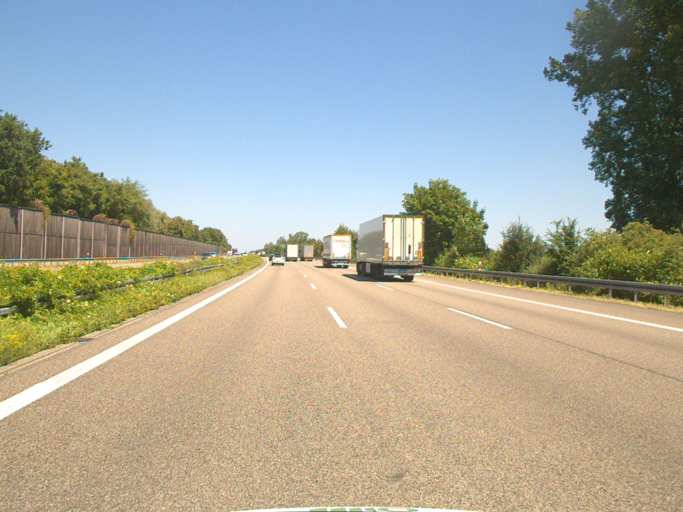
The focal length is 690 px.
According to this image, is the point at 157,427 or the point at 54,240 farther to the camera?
the point at 54,240

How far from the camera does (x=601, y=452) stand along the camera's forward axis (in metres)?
5.46

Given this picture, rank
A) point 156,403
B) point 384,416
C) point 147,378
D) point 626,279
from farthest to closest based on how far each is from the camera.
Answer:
point 626,279, point 147,378, point 156,403, point 384,416

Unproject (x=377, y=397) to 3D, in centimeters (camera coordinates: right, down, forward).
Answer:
(38, 146, 743)

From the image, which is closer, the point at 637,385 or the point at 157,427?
the point at 157,427

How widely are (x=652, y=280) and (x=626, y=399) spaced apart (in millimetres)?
20608

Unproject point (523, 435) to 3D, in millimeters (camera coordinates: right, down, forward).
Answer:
(1582, 1496, 6057)

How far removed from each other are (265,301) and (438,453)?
17.4 meters

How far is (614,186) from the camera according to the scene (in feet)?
212

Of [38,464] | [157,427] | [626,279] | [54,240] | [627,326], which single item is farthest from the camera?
[54,240]

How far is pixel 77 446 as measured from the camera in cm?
549

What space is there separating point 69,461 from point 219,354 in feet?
18.1

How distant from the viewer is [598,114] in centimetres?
7070

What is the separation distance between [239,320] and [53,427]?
33.0 ft

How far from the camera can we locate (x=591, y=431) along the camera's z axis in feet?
20.3

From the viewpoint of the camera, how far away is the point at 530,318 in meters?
17.5

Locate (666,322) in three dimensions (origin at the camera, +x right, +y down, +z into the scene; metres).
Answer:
(7.79, 1.51, 16.68)

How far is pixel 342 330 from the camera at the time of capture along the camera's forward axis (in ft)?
47.1

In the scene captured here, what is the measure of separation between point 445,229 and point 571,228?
30.0 metres

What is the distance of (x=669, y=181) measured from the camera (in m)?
55.3

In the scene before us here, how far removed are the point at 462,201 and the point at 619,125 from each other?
1639cm

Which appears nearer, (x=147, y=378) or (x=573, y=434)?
(x=573, y=434)

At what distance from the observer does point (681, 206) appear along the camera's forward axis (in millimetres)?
54733
